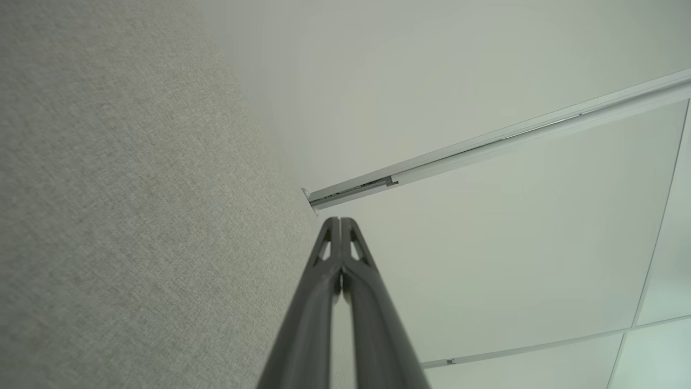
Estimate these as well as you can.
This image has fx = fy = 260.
What's the 3D distance pixel (234, 179) to pixel (129, 137), in cm? ~10.0 centimeters
Depth estimate for pixel (116, 66), please. (in cm) ~17.4 centimeters
What's the range from the camera to pixel (388, 146), in cm? ~73.2 centimeters
the depth at pixel (129, 137), in cm? ~16.7 centimeters
